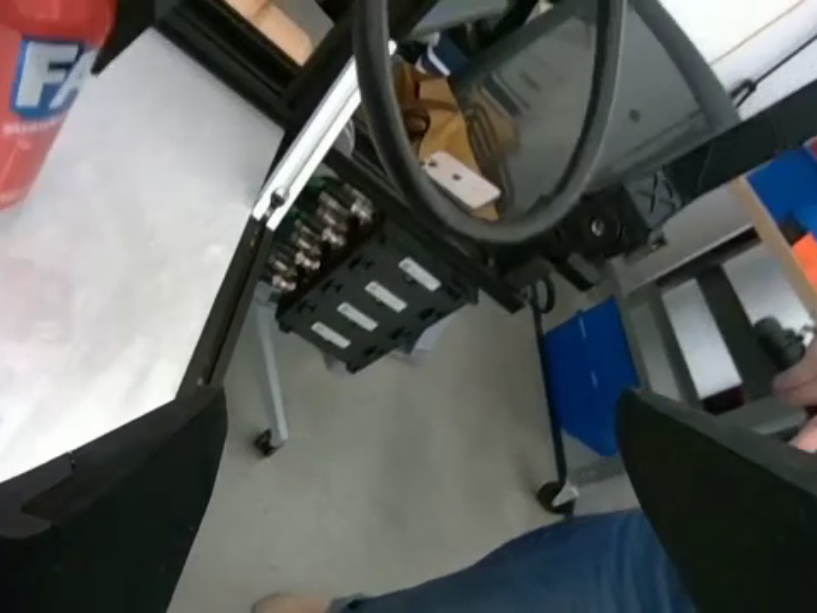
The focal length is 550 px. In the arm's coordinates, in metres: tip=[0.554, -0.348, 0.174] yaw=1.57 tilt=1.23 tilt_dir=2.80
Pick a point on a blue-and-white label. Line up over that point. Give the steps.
Blue-and-white label: pixel (53, 60)
Where the gripper would land: (87, 588)
Gap right in the image ≈ -0.096 m
Gap up in the image ≈ 0.133 m
Image right, in the arm's axes = (cos(yaw), sin(yaw)) = (cos(1.57), sin(1.57)) = (0.001, 1.000)
Image up, in the arm's axes = (-sin(yaw), cos(yaw)) = (-1.000, 0.001)
Move = gap right × image right + gap up × image up = -0.096 × (0.001, 1.000) + 0.133 × (-1.000, 0.001) = (-0.133, -0.096) m
New position = tip + move = (0.554, -0.348) + (-0.133, -0.096) = (0.421, -0.444) m
Length of the move = √((-0.133)² + (-0.096)²) = 0.164 m
Lined up already (within 0.02 m)? 0.164 ≥ 0.02, so no
